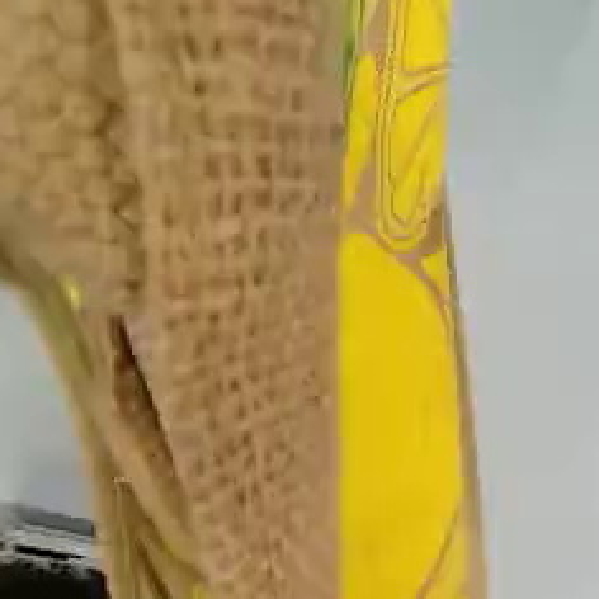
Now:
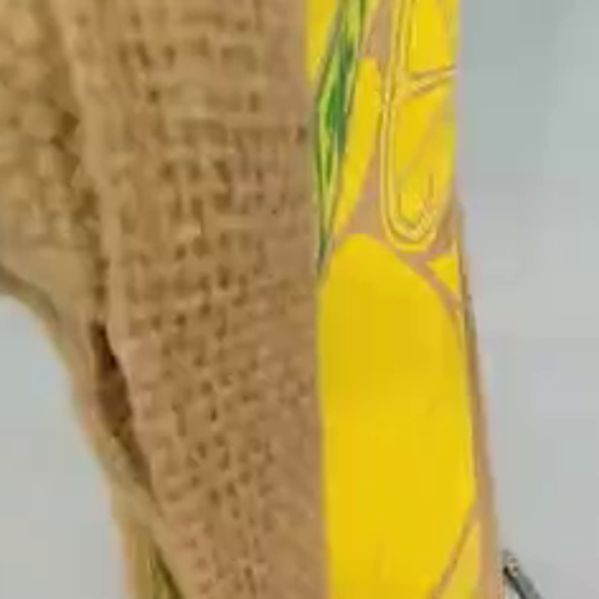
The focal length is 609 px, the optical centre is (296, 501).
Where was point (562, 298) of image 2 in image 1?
[521, 304]
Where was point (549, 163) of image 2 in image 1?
[553, 123]
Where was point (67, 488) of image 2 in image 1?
out of view
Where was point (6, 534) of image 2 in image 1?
out of view
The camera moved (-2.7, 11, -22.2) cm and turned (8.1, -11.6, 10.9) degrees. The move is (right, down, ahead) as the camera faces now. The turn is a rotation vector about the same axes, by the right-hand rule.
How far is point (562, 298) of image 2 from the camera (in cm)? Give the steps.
Same point in image 1: (521, 304)
Lens distortion: small
Without the rotation = (521, 304) rotated by (-8.1, 11.6, -10.9) degrees = (623, 329)
Disparity in x = 623 − 562 = 61 px
Pixels from centre = 623 − 296 = 327 px
Depth = (focal length × move right − pixels from centre × move ahead) ÷ disparity = (609 × (-2.7) − 327 × (-22.2)) ÷ 61 = (-1644.3 − (-7259.4)) ÷ 61 = 5615.1 ÷ 61 = 92.1 cm
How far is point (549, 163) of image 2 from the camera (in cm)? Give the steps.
Same point in image 1: (553, 123)
Lens distortion: small
Without the rotation = (553, 123) rotated by (-8.1, 11.6, -10.9) degrees = (611, 151)
Disparity in x = 611 − 549 = 62 px
Pixels from centre = 611 − 296 = 315 px
Depth = (focal length × move right − pixels from centre × move ahead) ÷ disparity = (609 × (-2.7) − 315 × (-22.2)) ÷ 62 = (-1644.3 − (-6993)) ÷ 62 = 5348.7 ÷ 62 = 86.3 cm
